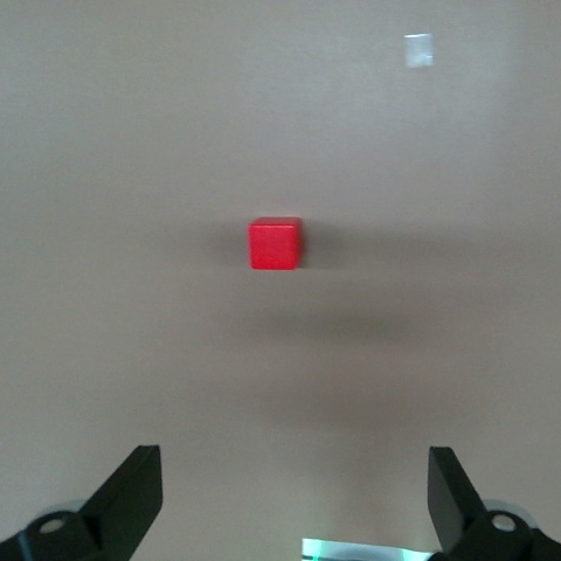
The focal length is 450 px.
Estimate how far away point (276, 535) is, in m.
0.640
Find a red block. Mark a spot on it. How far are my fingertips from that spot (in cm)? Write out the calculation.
Where the fingertips would meet: at (296, 456), depth ≈ 16.4 cm
Red block: at (276, 244), depth ≈ 46.6 cm
Forward = object depth − fingertip depth = 46.6 − 16.4 = 30.2 cm
Right of the fingertips ≈ -4.0 cm
Down from the fingertips ≈ -10.4 cm
Straight-line distance = √(forward² + right² + down²) = √(30.2² + (-4.0)² + (-10.4)²) = 32.2 cm
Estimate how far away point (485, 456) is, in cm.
57.8
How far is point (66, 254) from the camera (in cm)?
54.0
